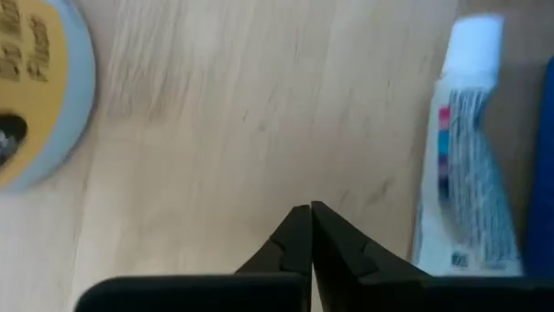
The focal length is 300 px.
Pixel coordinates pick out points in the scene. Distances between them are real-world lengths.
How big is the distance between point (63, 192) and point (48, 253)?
29 millimetres

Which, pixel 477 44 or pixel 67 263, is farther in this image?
pixel 67 263

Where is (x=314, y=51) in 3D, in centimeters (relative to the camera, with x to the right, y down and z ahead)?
(1.5, -4.2, 11.9)

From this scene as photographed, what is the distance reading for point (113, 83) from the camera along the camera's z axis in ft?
0.423

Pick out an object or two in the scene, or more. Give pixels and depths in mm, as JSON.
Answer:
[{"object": "white tube", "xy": [466, 157], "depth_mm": 97}]

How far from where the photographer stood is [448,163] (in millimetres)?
100

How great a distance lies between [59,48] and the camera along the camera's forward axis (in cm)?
10.8

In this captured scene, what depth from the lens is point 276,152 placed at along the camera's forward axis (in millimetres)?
121

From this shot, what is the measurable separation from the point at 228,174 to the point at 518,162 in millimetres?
112

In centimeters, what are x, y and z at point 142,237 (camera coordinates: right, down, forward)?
(-5.8, 3.5, 12.7)

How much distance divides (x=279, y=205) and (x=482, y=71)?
85 millimetres

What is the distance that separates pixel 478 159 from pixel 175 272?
0.402 ft

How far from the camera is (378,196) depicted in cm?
11.6

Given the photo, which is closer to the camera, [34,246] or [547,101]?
[547,101]

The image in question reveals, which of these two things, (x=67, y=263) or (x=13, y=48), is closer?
(x=13, y=48)

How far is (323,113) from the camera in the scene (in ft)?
0.389

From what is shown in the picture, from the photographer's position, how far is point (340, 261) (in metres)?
0.068

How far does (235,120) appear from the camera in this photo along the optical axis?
12.3cm
